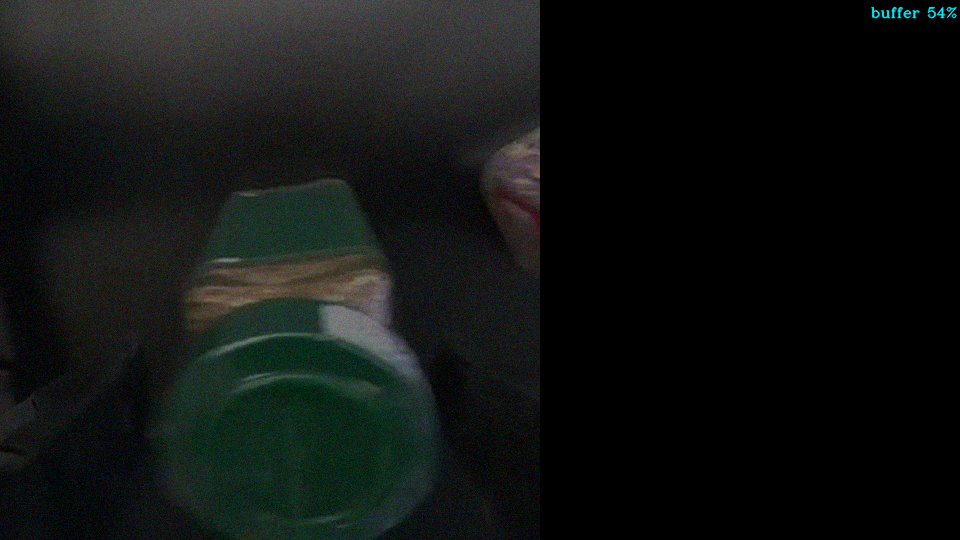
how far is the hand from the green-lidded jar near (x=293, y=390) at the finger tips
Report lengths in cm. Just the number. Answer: 3.3
